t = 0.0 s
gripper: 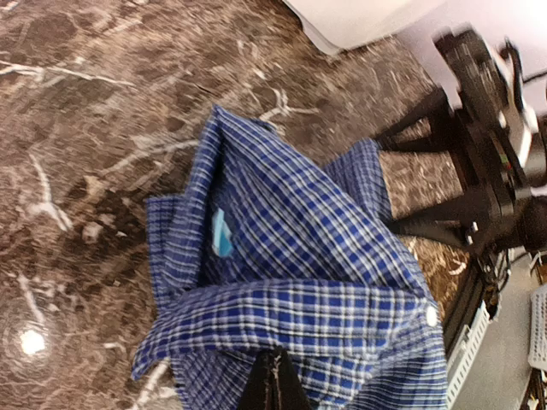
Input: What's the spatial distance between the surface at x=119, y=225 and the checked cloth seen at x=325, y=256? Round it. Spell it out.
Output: Fifteen centimetres.
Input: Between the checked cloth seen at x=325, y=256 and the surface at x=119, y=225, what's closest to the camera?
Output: The checked cloth seen at x=325, y=256.
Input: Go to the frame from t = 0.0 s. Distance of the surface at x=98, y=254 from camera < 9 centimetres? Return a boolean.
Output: False
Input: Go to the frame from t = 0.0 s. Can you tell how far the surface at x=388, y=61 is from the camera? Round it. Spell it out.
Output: Forty-two centimetres.
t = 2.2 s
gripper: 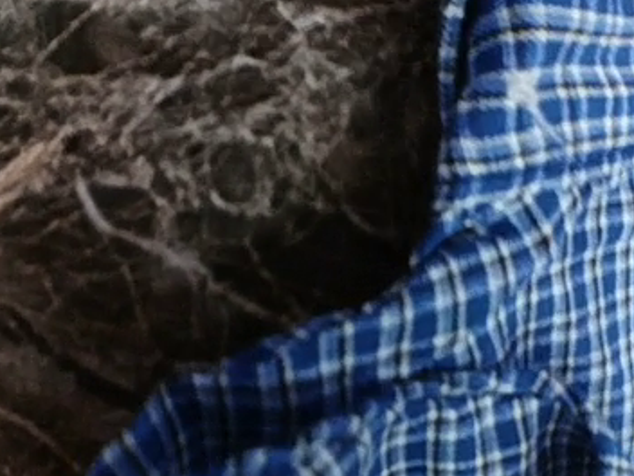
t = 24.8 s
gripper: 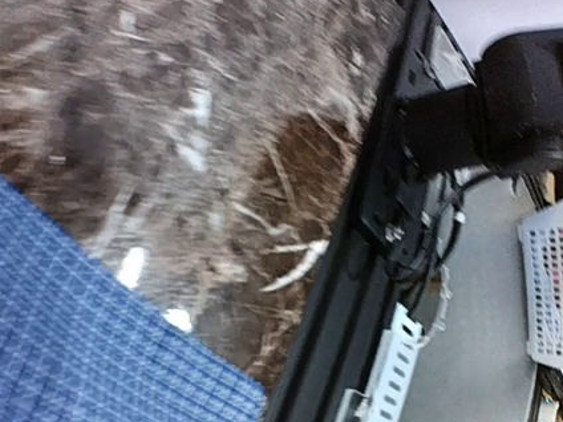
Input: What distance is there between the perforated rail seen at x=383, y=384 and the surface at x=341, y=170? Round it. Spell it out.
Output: Fifteen centimetres.
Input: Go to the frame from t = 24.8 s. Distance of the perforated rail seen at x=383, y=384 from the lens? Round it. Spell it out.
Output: Twenty-nine centimetres.
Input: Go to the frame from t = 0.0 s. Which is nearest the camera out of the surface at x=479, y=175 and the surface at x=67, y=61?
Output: The surface at x=479, y=175.
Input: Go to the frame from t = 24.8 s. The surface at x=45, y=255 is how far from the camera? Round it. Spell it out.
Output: Fifteen centimetres.
